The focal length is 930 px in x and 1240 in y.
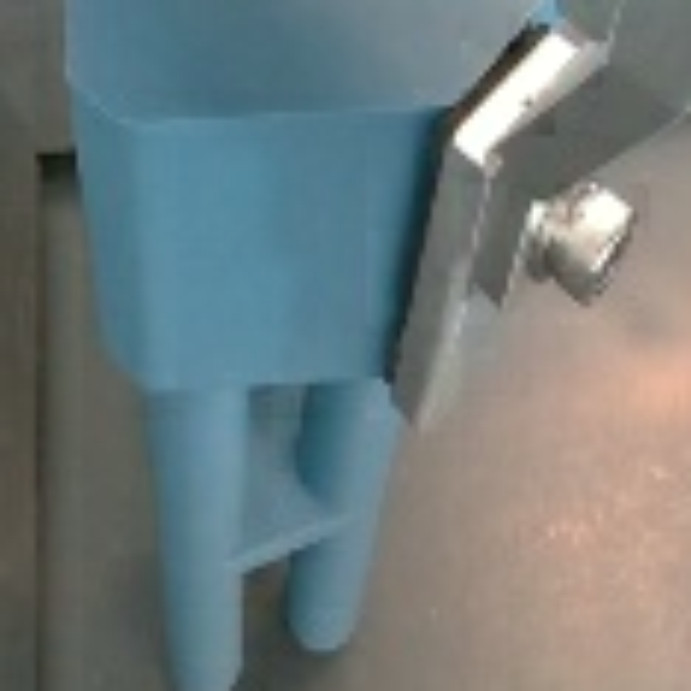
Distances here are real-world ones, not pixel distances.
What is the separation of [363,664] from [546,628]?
48 millimetres

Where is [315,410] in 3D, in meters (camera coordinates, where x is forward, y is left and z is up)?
(0.194, 0.006, -0.010)

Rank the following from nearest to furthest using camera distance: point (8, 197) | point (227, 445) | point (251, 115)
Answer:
point (251, 115)
point (227, 445)
point (8, 197)

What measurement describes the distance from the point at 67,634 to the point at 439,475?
10.6 cm

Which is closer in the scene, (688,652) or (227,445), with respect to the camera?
(227,445)

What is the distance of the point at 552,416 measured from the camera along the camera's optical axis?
10.90 inches

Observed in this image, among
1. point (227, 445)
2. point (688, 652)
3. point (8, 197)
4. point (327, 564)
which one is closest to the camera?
point (227, 445)

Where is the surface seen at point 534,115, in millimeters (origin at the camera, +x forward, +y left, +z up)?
(108, -21, 19)

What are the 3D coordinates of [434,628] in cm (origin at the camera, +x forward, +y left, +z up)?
(24.2, -2.2, -5.5)

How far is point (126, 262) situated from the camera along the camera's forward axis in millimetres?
131

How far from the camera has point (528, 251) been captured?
4.49 inches

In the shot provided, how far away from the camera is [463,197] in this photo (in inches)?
4.53

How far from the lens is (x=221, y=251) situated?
0.425 feet

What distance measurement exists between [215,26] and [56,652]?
0.484 ft

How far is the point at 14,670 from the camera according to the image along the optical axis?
0.687 feet

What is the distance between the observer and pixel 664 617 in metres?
0.251

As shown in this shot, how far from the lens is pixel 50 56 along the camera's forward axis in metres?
0.292

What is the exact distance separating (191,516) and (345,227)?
0.070 m

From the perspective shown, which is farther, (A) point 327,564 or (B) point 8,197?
(B) point 8,197

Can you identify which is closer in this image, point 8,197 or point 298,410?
point 298,410

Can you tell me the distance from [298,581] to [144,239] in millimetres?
109

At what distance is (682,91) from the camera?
102 mm

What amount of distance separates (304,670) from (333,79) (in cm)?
14.2
